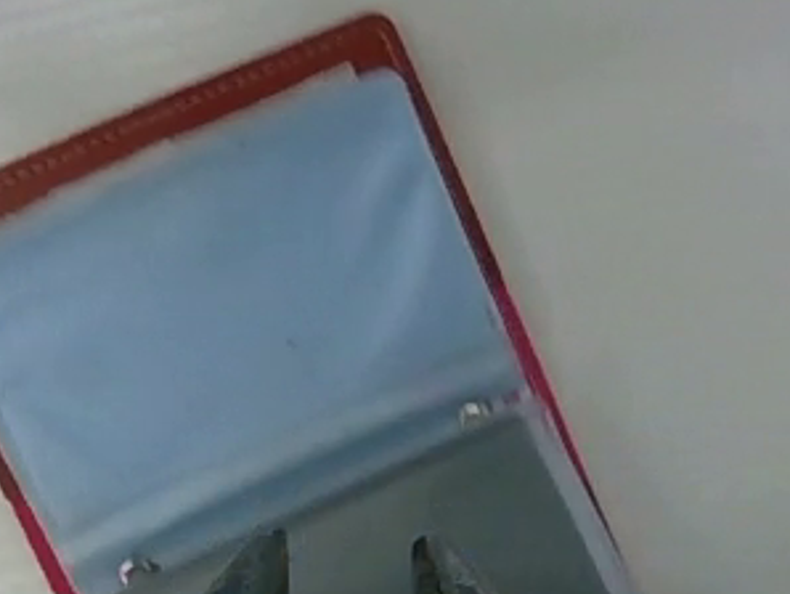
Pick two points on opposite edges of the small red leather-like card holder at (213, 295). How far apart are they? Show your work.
Real size ≈ 10.4 cm
Edge pixels: (55, 592), (544, 373)
Apparent size = √((544 - 55)² + (592 - 373)²) = 536 px
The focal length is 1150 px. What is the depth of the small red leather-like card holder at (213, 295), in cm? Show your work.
Depth = focal length × real size / apparent size = 1150 × 10.4 / 536 = 22.3 cm
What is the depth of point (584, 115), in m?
0.229
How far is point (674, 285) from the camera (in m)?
0.232
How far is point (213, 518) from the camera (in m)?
0.216
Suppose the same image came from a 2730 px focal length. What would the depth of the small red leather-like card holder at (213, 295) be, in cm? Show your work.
Depth = focal length × real size / apparent size = 2730 × 10.4 / 536 = 53.0 cm
